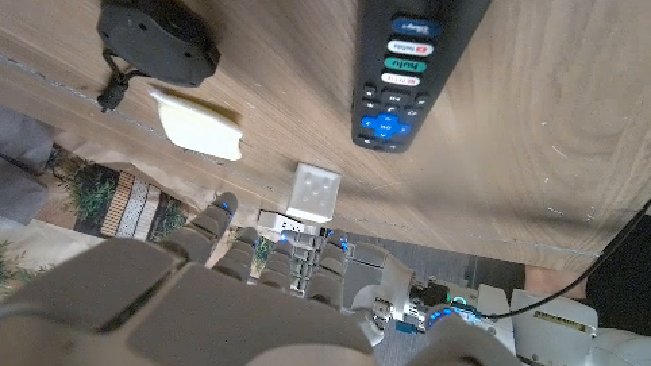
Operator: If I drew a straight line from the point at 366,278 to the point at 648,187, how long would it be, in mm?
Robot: 263
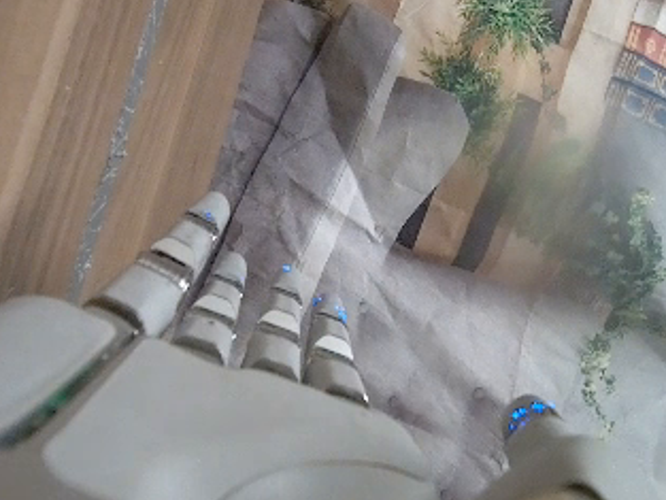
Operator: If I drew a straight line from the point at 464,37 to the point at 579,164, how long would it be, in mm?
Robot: 187
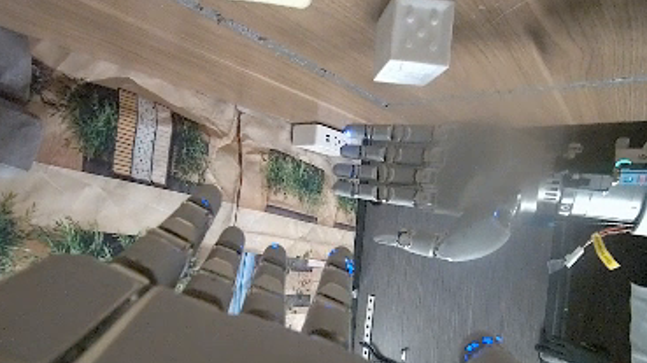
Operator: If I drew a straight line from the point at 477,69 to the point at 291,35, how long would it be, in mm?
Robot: 230
